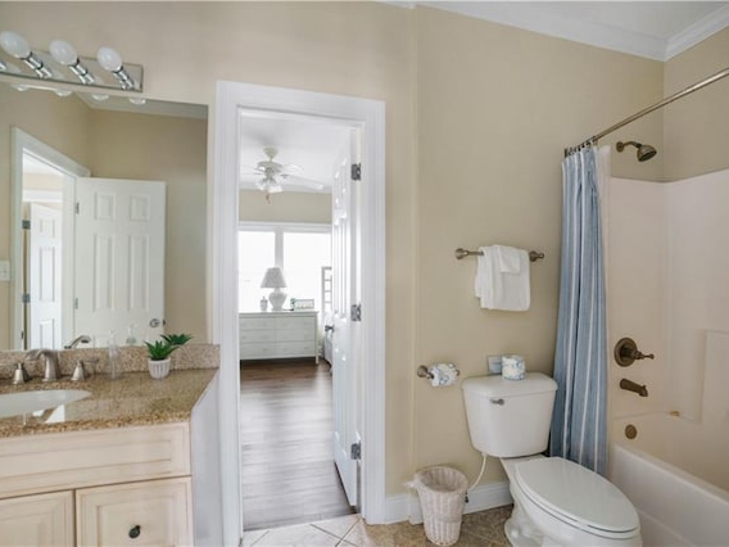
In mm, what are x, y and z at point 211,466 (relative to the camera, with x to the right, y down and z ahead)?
(-639, 800, 1307)

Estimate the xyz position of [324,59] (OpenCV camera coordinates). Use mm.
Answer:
(-197, -1019, 1516)

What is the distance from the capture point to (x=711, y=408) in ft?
5.76

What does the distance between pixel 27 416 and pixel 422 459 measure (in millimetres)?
1553

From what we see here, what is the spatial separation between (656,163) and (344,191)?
6.34 feet

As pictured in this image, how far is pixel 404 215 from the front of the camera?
1607mm

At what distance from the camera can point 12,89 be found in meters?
1.27

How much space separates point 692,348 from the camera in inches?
73.1

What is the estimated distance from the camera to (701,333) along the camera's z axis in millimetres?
1824

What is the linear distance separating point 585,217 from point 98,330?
7.72 feet

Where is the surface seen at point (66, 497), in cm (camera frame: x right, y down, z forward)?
(-87, 65, 91)

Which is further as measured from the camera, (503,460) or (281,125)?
(281,125)

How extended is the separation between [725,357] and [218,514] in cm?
260

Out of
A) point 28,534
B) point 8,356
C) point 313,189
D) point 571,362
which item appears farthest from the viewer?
point 313,189

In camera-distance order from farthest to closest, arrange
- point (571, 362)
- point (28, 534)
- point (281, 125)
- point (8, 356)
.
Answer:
1. point (281, 125)
2. point (571, 362)
3. point (8, 356)
4. point (28, 534)

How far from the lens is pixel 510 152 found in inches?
68.0

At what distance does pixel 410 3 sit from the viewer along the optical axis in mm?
1580

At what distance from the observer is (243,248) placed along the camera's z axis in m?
4.58

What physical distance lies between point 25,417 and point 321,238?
4.17m

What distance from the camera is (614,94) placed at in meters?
1.90

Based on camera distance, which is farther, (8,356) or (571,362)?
(571,362)

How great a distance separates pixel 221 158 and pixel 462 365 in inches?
60.4

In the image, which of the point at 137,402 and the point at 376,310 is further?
the point at 376,310
